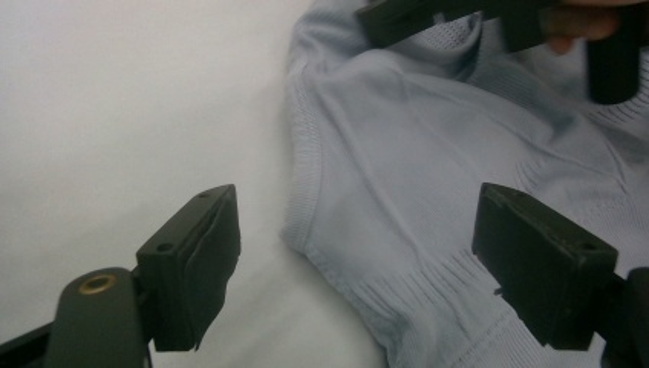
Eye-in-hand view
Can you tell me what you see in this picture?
A wrinkled, pale blue-grey knitted fabric item lies on a whitish surface, with dark gripper jaws at the lower left and right and another dark device at the upper right.
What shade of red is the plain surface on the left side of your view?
It isn't red; it's whitish.
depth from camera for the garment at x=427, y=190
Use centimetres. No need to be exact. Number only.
16
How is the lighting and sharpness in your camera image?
The light is dim and soft, and the image is somewhat grainy and slightly blurry.
